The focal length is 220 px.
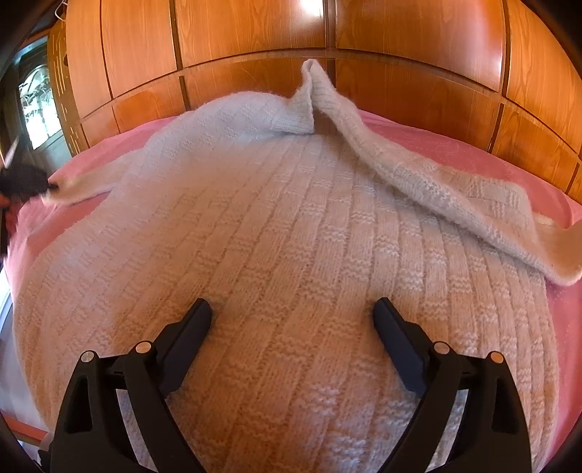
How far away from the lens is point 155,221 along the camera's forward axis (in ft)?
0.52

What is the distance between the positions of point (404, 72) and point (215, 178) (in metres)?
0.42

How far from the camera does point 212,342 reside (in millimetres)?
96

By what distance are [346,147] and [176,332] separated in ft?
0.71

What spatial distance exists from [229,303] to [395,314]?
82 mm

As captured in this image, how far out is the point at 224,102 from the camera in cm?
21.6

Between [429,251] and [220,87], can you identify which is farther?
[220,87]

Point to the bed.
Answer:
(454, 145)

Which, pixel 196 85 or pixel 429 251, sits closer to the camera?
pixel 429 251

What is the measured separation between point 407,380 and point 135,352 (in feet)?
0.34

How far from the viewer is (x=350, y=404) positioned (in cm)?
7.3

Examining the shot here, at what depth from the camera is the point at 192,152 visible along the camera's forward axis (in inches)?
8.76

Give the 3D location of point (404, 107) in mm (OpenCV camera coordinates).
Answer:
(239, -280, 355)

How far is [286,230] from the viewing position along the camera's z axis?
0.14m

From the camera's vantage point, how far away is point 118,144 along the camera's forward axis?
0.36m

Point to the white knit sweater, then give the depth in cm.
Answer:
[291, 226], 14.4 cm

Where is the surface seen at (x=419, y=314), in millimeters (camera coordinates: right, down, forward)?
(67, 37, 97)

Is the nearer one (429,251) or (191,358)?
(191,358)

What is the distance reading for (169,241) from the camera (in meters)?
0.14
